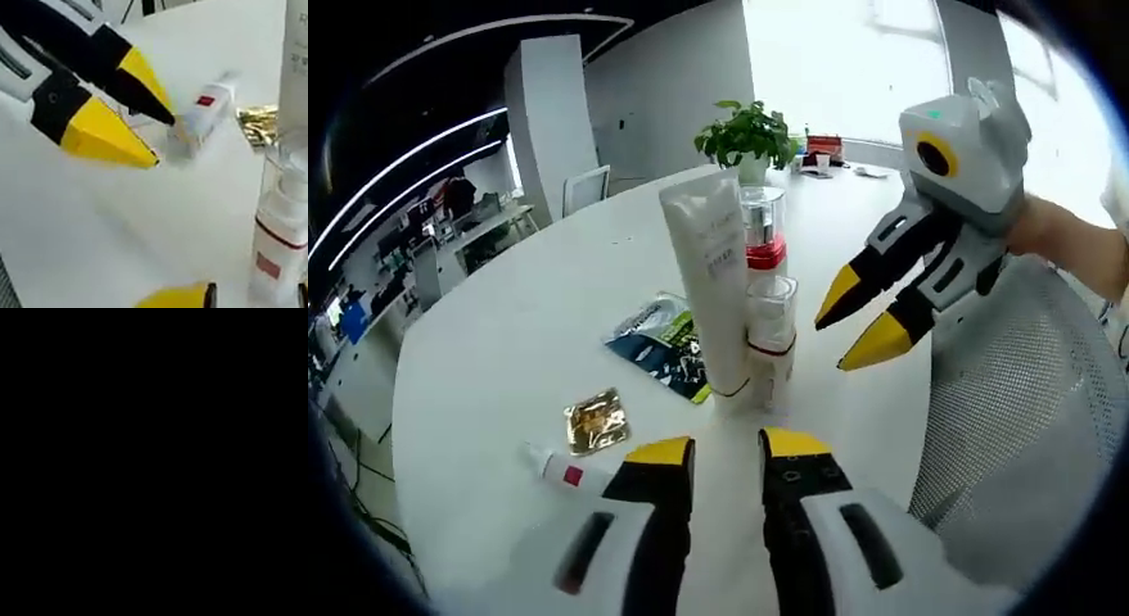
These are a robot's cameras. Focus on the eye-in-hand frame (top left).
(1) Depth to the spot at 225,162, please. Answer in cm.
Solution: roughly 28.0 centimeters
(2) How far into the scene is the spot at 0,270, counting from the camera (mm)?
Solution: roughly 241 millimeters
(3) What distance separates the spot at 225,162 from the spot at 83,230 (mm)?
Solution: roughly 135 millimeters
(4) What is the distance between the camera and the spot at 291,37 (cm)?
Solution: roughly 11.7 centimeters
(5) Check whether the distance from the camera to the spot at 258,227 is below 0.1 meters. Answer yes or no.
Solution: no
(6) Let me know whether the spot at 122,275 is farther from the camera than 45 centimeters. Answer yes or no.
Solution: no
